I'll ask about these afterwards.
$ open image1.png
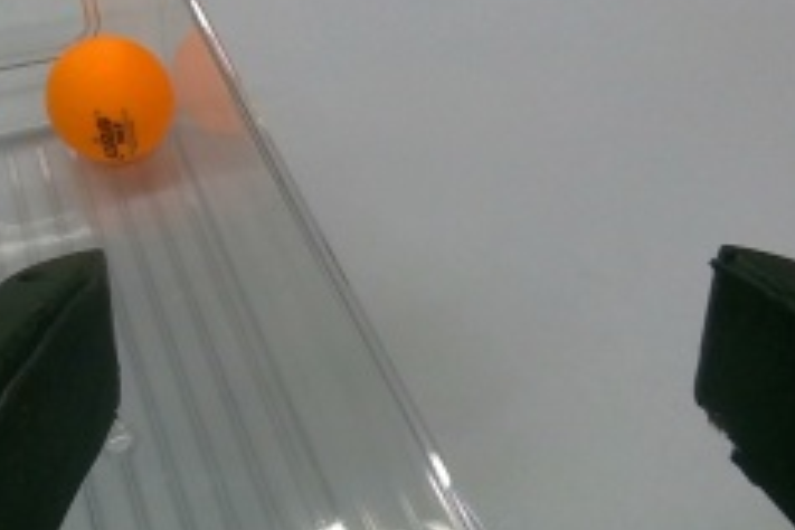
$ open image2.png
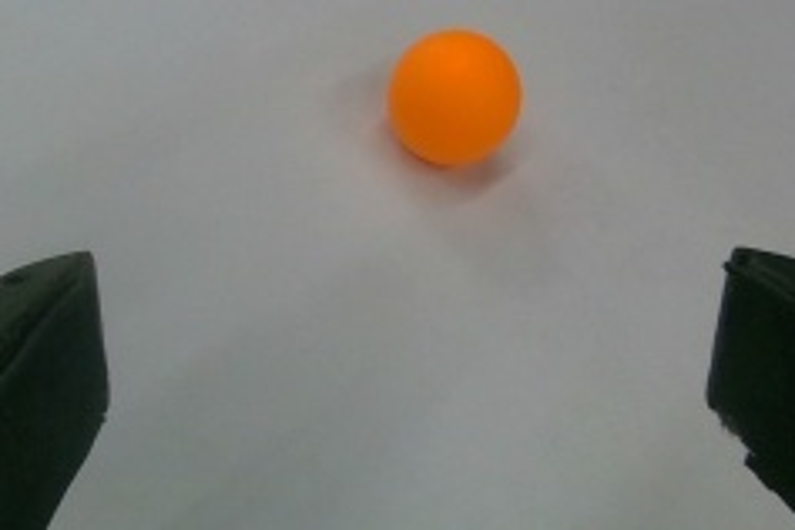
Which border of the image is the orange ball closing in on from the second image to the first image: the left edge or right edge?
left edge
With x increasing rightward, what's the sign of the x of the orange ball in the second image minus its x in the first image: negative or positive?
positive
